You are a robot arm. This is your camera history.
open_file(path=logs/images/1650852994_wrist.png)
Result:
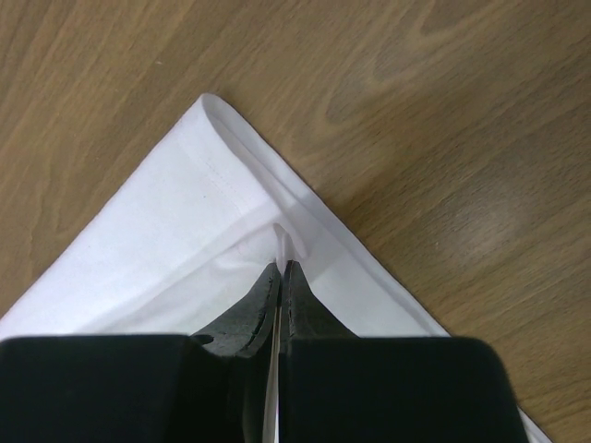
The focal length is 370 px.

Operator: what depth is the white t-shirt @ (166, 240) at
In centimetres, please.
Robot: 19.0
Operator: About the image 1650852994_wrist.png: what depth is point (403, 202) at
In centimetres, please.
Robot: 16.1
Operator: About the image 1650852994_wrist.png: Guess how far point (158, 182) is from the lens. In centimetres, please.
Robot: 18.2
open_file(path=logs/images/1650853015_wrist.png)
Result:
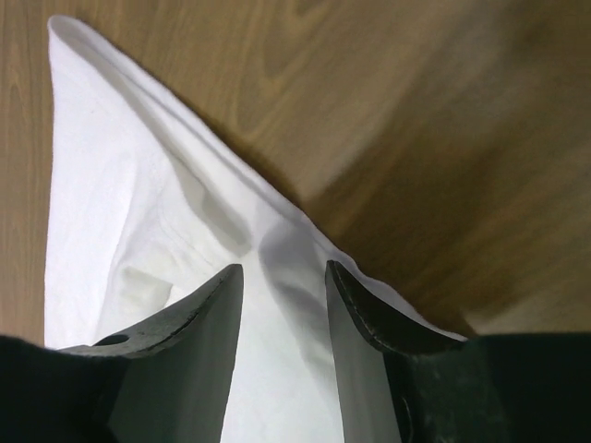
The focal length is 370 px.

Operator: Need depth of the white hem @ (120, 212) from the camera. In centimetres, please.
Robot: 20.9
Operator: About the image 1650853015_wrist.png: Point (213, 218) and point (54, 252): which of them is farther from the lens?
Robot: point (54, 252)
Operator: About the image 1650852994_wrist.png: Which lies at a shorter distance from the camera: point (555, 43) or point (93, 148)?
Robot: point (555, 43)
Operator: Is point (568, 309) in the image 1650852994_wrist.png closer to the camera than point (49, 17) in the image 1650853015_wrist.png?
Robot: yes
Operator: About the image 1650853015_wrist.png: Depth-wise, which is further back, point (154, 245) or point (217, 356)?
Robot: point (154, 245)
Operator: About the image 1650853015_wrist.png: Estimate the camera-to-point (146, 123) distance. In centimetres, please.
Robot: 17.1
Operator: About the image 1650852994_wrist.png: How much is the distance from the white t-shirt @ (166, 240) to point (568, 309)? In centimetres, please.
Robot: 18.9
